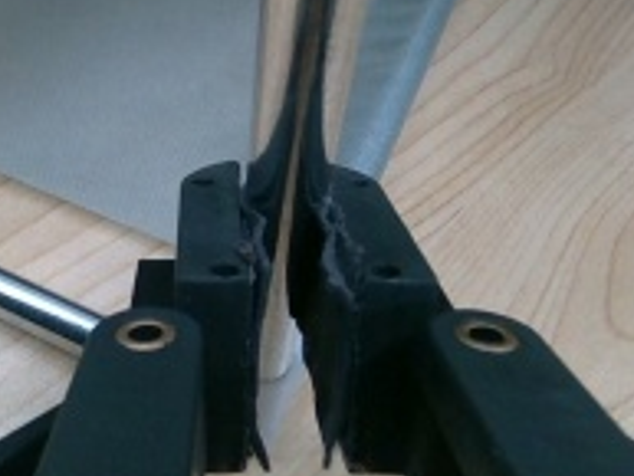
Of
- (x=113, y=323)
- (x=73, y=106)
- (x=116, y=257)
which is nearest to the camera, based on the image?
(x=113, y=323)

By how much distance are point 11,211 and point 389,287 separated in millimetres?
120

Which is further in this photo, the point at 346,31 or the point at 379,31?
the point at 379,31

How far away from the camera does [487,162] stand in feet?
0.65

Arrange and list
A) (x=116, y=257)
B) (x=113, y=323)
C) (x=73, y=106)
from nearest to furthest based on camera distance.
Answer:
(x=113, y=323) < (x=116, y=257) < (x=73, y=106)

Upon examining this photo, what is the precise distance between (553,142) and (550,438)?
15.6 cm

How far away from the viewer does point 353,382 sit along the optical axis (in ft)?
0.27

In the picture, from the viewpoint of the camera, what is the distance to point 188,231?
0.286 ft

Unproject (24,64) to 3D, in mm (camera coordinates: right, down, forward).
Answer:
(-85, -51, 195)

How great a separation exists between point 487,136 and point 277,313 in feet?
0.38

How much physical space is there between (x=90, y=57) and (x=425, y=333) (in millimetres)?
158

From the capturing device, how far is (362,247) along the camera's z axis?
84mm

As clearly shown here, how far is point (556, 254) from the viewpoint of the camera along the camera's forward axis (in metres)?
0.18

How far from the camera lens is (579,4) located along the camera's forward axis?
0.25m

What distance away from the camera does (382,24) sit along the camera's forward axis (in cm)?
22.6

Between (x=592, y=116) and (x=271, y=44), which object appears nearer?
(x=271, y=44)

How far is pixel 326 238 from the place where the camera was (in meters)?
0.09

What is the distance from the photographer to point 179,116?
0.627 ft

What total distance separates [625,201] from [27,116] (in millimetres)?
158

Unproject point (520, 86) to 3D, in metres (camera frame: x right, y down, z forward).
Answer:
(0.059, -0.045, 0.218)

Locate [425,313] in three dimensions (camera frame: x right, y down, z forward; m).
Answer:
(0.011, 0.008, 0.080)

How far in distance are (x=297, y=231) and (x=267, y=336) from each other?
0.087ft
